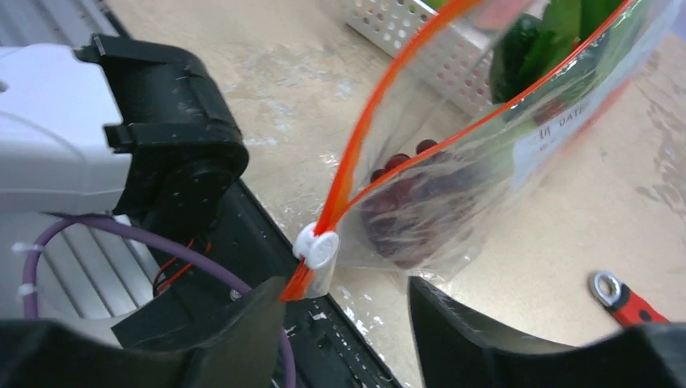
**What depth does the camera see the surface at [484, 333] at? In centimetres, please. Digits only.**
8.1

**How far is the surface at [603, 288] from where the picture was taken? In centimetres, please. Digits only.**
35.0

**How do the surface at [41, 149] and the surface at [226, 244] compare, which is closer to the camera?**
surface at [41, 149]

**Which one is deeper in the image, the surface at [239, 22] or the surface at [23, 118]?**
surface at [239, 22]

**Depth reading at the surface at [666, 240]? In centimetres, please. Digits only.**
39.5

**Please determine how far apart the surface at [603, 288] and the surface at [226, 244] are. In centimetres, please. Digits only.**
36.7

